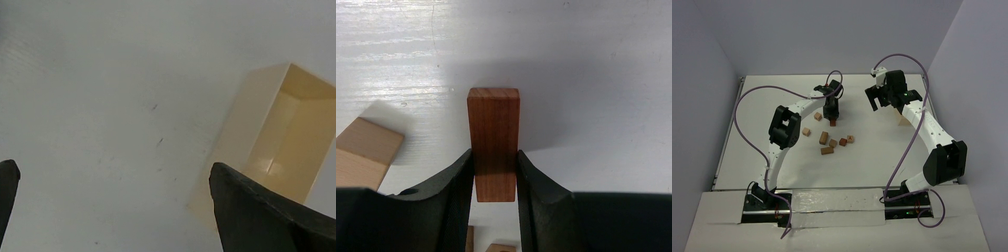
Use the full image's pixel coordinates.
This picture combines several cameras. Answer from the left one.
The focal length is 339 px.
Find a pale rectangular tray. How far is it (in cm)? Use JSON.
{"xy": [283, 138], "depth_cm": 36.9}
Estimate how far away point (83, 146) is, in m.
0.340
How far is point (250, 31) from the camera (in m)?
0.362
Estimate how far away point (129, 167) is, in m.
0.349
